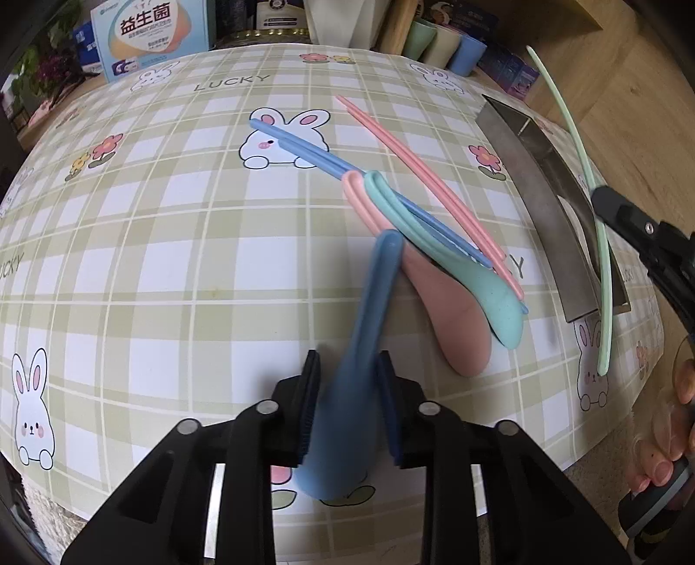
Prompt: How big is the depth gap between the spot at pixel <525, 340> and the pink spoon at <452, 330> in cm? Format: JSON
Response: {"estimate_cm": 2.3}

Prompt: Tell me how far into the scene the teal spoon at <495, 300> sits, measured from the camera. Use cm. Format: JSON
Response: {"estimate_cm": 14.2}

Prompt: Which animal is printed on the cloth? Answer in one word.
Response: Rabbit

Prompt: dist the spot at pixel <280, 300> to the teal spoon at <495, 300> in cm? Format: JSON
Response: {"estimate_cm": 12.4}

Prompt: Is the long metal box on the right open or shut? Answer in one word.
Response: Open

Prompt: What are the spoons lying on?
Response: They are lying on a table covered with a green and white checked cloth.

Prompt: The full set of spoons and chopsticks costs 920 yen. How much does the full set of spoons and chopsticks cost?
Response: The full set costs 920 yen.

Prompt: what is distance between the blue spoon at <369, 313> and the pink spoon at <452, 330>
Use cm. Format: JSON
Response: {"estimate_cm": 4.6}

